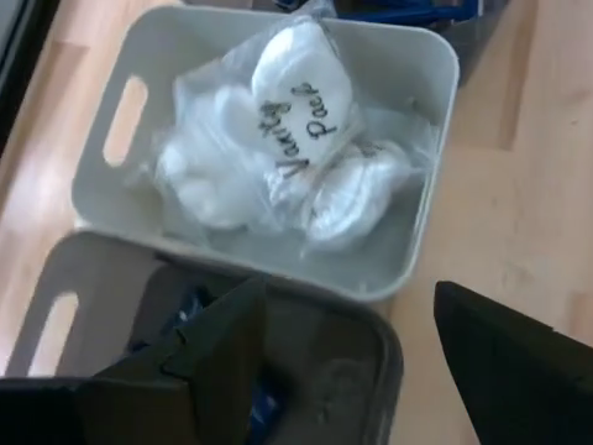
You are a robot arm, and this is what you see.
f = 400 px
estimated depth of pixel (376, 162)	20.5 centimeters
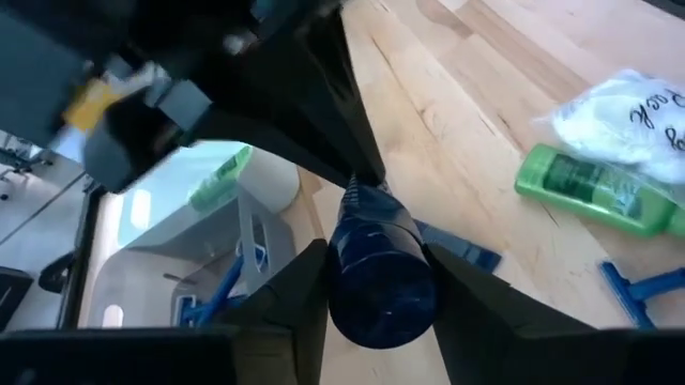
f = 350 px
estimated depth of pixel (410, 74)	36.1 centimeters
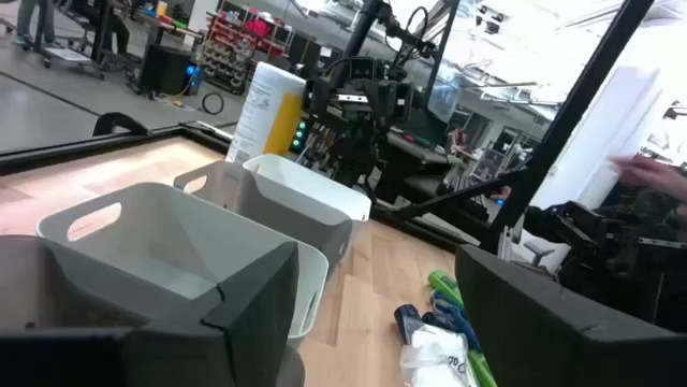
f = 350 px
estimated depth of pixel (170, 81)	327.6 centimeters
